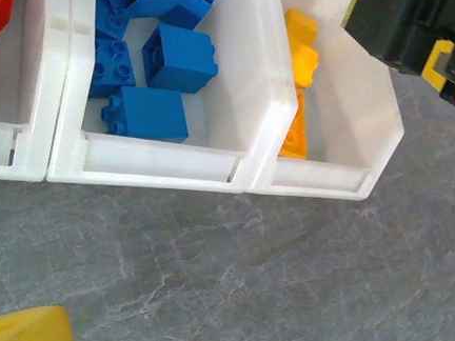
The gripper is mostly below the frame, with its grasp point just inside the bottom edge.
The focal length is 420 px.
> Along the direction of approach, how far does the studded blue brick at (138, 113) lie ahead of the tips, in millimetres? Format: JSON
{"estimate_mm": 161}
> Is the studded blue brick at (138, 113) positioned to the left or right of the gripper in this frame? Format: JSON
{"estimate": "left"}
